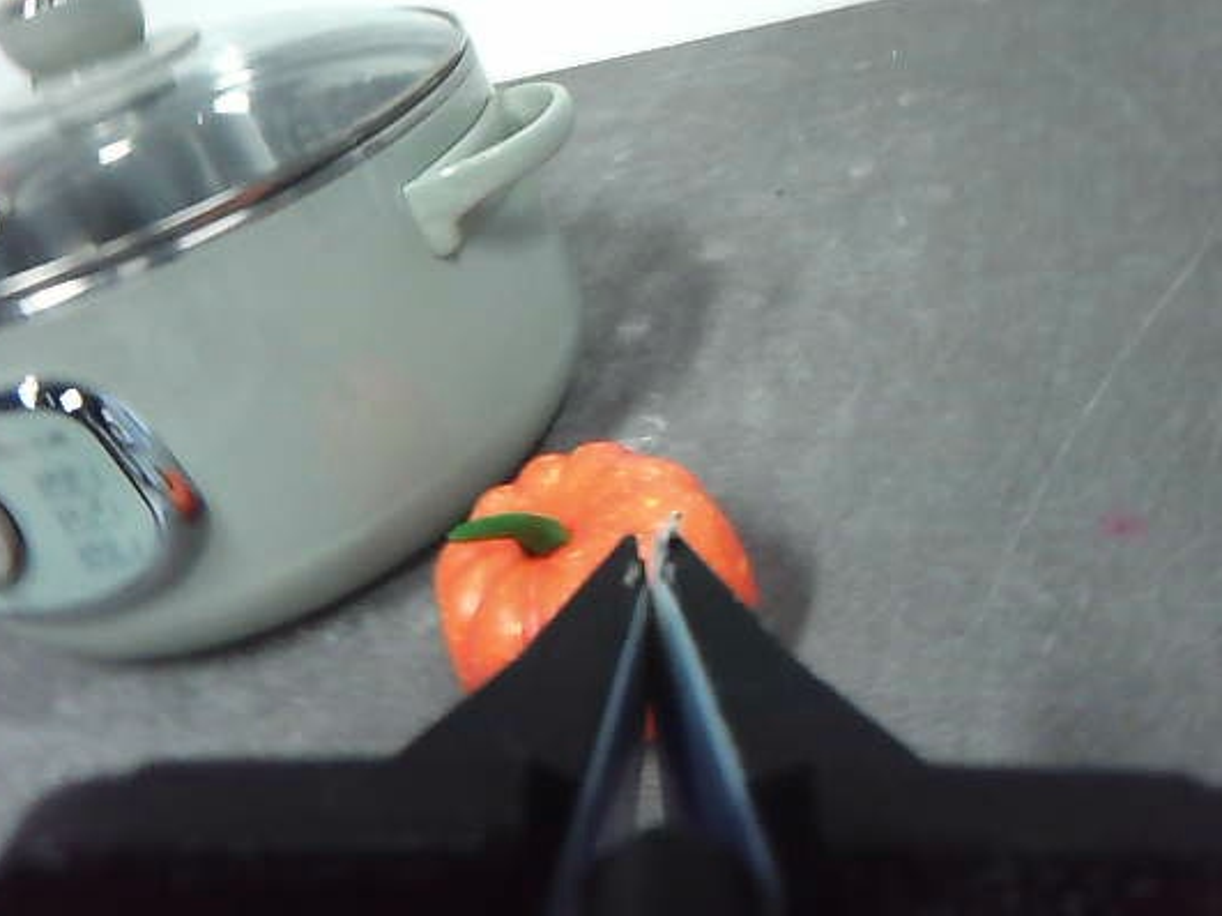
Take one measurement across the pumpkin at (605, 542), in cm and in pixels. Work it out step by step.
Real size ≈ 7.6 cm
Edge pixels: (436, 593), (721, 509)
Apparent size = sqrt((721 - 436)^2 + (593 - 509)^2) = 297 px
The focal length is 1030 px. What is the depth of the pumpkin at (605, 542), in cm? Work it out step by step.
Depth = focal length * real size / apparent size = 1030 * 7.6 / 297 = 26.4 cm
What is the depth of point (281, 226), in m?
0.28
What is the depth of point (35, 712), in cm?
34.8
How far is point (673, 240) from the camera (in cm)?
50.6
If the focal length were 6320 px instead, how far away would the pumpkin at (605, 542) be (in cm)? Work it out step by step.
Depth = focal length * real size / apparent size = 6320 * 7.6 / 297 = 161.7 cm
